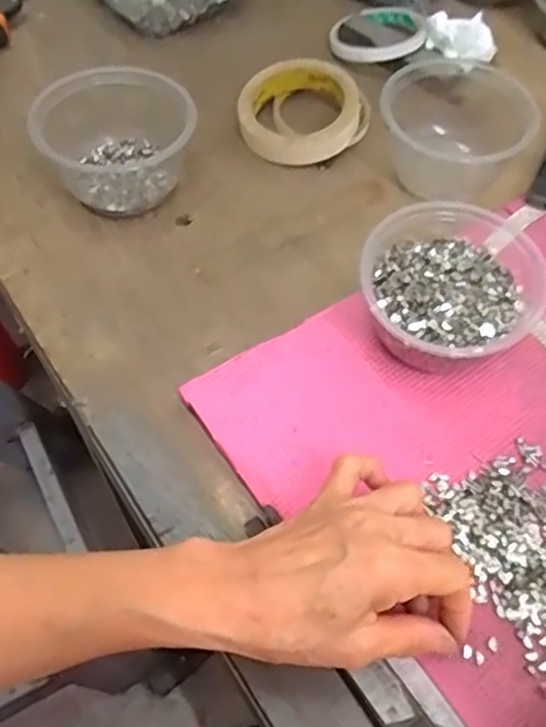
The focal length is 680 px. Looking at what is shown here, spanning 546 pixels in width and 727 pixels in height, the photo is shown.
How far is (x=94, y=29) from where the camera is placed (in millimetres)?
630

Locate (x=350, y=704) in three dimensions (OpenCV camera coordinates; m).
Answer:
(0.040, 0.177, 0.347)

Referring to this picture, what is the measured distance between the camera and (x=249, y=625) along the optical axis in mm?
297

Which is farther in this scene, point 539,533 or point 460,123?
point 460,123

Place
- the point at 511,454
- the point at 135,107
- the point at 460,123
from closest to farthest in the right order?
the point at 511,454
the point at 135,107
the point at 460,123

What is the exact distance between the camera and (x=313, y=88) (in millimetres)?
592

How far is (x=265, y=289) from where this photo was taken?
488mm

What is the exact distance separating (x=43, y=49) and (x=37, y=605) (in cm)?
49.6

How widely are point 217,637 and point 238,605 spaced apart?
0.055ft

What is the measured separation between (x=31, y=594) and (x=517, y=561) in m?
0.254

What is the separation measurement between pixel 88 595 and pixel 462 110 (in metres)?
0.506

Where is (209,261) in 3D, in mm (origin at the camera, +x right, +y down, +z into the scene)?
(-47, -75, 504)

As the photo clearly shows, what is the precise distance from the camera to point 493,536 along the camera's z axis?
1.243 ft

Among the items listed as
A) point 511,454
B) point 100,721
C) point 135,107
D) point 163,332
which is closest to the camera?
point 511,454

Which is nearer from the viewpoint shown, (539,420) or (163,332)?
(539,420)

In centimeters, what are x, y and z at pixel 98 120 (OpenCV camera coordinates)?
(-13.3, -18.6, 53.0)

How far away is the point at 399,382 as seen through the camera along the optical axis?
17.28 inches

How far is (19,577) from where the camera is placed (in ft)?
1.054

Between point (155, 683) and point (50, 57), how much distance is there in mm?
817

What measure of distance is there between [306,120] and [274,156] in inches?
3.18

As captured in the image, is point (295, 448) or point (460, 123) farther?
point (460, 123)

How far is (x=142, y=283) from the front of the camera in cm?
49.1

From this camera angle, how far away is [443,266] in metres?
0.436
